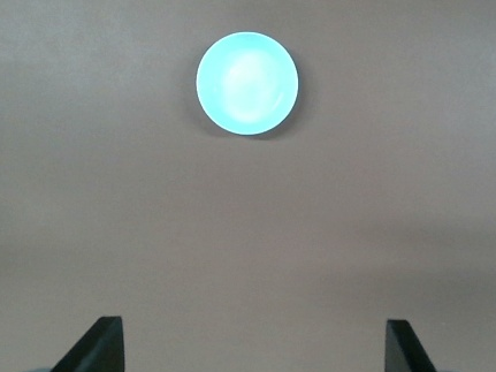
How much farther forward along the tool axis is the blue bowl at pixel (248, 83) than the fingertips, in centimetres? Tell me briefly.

41.8 centimetres more.

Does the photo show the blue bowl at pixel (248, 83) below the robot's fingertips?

No.

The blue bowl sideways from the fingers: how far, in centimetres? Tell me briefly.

About 3.6 centimetres left.

